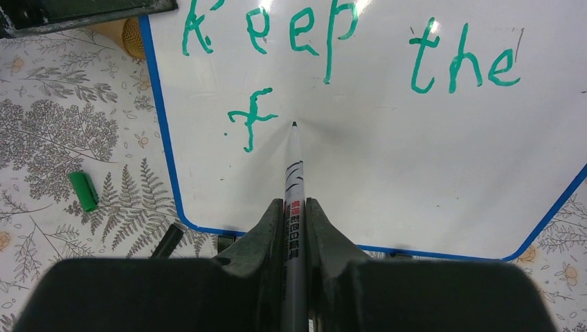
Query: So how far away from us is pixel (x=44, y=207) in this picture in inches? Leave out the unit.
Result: 11.4
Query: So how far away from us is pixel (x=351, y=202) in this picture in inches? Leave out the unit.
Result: 9.2
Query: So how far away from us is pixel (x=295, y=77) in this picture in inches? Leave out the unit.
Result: 7.1
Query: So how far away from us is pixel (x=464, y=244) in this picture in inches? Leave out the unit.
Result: 10.1
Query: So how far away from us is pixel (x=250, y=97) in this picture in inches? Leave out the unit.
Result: 7.6
